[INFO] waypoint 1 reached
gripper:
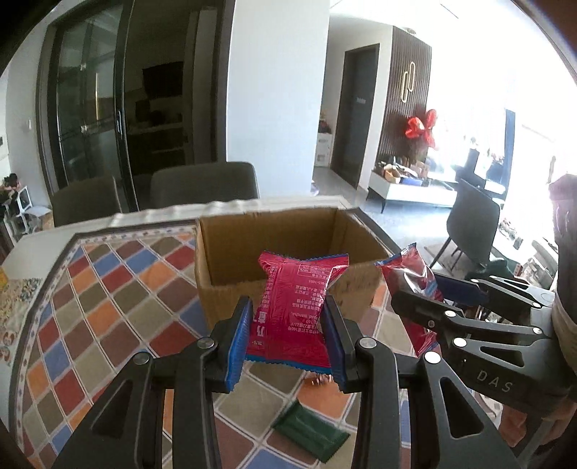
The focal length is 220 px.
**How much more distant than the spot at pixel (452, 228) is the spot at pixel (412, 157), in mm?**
Roughly 1092 mm.

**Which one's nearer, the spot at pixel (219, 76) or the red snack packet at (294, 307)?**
The red snack packet at (294, 307).

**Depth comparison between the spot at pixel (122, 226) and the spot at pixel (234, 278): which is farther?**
The spot at pixel (122, 226).

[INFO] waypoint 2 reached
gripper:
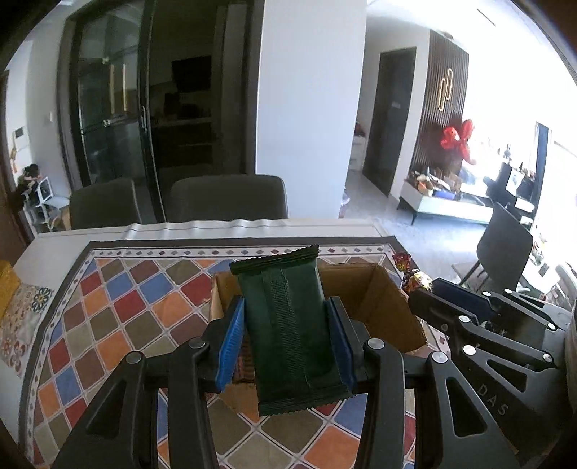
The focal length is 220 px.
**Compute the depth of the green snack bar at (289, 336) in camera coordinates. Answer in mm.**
Roughly 108 mm.

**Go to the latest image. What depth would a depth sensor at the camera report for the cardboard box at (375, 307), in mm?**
Roughly 309 mm.

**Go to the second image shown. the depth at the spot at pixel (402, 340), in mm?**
Roughly 238 mm.

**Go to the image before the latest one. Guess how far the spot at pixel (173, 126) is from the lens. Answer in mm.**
Roughly 2500 mm.

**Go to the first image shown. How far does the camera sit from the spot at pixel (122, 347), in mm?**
Roughly 260 mm.

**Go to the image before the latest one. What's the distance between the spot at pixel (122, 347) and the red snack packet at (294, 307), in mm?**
Roughly 336 mm.

